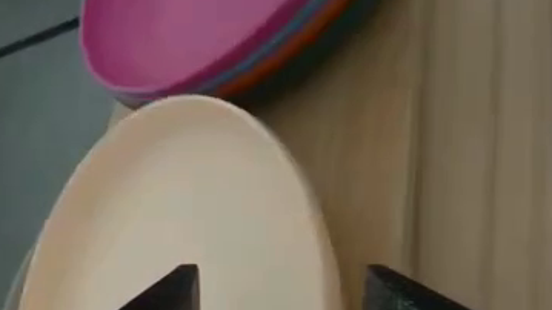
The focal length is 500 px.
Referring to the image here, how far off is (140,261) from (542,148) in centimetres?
18.5

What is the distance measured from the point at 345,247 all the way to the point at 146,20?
0.183 metres

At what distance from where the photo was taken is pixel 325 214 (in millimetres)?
200

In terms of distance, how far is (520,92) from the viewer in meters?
0.228

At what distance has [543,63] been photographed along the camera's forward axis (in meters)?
0.229

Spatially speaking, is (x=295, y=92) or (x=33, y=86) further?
(x=33, y=86)

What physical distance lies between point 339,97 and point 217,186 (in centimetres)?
6.6

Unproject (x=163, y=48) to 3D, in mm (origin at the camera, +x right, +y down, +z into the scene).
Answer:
(-62, -58, 277)

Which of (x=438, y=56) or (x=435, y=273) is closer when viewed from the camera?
(x=435, y=273)

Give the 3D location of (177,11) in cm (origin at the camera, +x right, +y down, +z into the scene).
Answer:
(-5.6, -8.0, 28.6)

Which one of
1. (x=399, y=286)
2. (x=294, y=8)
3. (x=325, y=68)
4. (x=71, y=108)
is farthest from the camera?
(x=71, y=108)

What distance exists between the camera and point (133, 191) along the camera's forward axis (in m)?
0.248

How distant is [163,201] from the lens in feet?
0.779

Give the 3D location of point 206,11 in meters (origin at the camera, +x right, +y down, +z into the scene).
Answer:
(-0.038, -0.077, 0.276)

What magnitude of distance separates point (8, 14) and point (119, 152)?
2.636 m

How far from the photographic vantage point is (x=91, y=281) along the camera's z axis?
0.245 meters

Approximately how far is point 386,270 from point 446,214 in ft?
0.422

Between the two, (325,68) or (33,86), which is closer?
(325,68)

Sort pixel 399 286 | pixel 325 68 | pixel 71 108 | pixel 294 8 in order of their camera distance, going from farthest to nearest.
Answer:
1. pixel 71 108
2. pixel 325 68
3. pixel 294 8
4. pixel 399 286

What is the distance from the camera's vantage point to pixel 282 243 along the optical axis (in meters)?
0.188

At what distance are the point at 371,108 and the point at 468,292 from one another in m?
0.085

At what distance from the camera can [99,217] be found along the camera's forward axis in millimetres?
253

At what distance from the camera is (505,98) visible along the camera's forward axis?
230 mm
